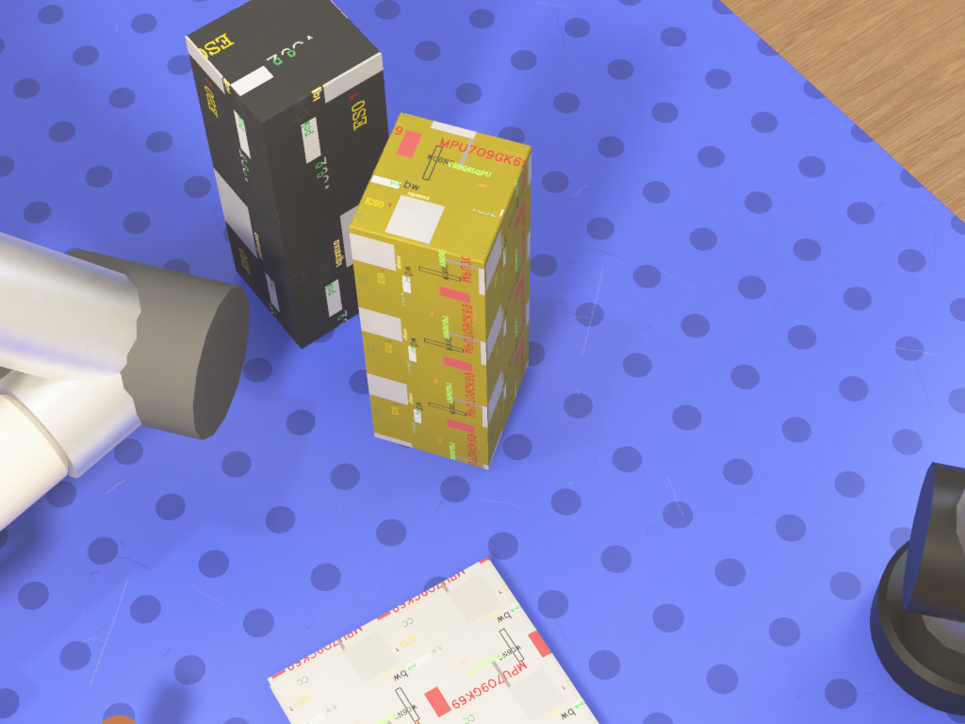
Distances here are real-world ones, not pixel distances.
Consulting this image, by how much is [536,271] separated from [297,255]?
171mm

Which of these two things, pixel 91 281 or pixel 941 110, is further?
pixel 941 110

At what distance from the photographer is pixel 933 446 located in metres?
1.11

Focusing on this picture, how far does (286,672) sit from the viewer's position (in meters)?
1.03

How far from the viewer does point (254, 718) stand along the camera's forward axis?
1.03 m

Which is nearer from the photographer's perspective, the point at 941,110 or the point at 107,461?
the point at 107,461

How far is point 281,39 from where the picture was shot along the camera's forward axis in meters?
0.99

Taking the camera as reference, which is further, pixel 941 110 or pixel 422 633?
pixel 941 110

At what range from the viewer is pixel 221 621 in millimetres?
1055

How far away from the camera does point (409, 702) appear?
101.8cm

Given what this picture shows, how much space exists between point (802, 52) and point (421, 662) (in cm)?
154.2

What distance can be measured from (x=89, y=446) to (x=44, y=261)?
97mm

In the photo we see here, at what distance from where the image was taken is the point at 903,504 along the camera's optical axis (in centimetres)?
108.7

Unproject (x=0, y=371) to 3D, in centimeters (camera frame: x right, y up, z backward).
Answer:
(-27.4, -0.6, -109.8)

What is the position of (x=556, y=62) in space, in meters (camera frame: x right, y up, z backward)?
(0.048, 0.194, -1.255)

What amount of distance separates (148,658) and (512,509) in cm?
21.6

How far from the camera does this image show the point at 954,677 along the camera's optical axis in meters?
1.00

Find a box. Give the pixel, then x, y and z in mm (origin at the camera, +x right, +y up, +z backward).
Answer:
(444, 287), at (-19, 37, -951)
